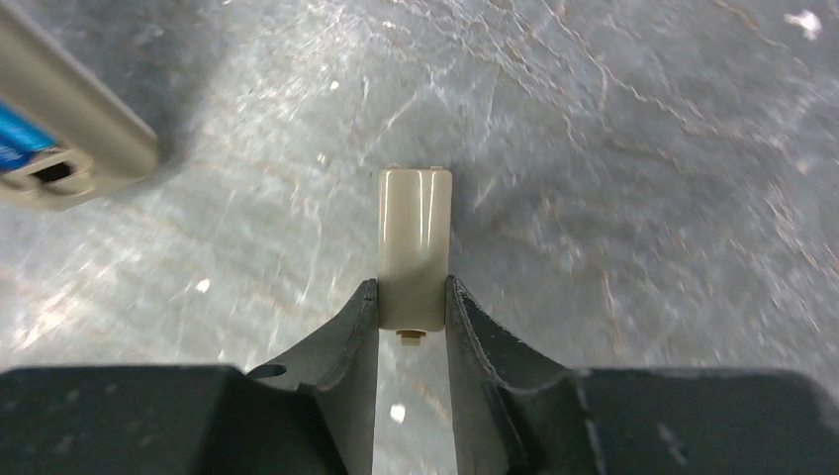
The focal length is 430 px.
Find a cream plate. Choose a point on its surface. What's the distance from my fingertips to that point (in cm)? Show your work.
Where the fingertips would meet: at (413, 288), depth: about 14.9 cm
Cream plate: at (416, 237), depth: about 13.9 cm
Ahead = object depth - fingertip depth = 13.9 - 14.9 = -1.0 cm
Right of the fingertips: about 0.1 cm
Down from the fingertips: about -1.7 cm
Straight-line distance = sqrt(ahead^2 + right^2 + down^2) = sqrt((-1.0)^2 + 0.1^2 + (-1.7)^2) = 2.0 cm
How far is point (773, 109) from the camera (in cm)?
14.3
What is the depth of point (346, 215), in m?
0.16
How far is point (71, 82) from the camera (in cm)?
11.5
